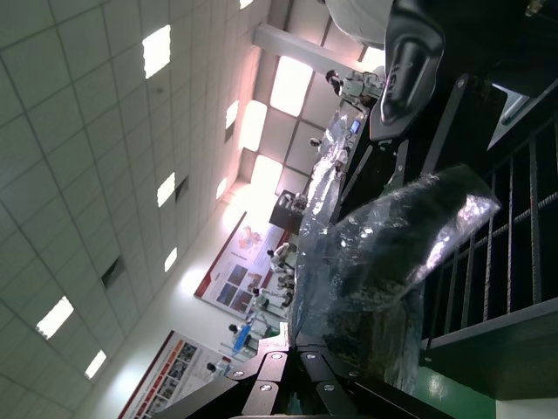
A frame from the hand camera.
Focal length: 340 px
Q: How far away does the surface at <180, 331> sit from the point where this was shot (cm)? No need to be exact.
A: 802 cm
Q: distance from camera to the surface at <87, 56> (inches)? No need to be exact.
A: 135 in
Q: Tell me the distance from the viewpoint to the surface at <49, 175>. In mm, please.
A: 3620 mm
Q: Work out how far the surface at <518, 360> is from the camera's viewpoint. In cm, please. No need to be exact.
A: 38 cm
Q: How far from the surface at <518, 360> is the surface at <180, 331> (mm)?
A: 8495 mm
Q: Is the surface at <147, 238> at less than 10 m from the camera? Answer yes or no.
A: yes
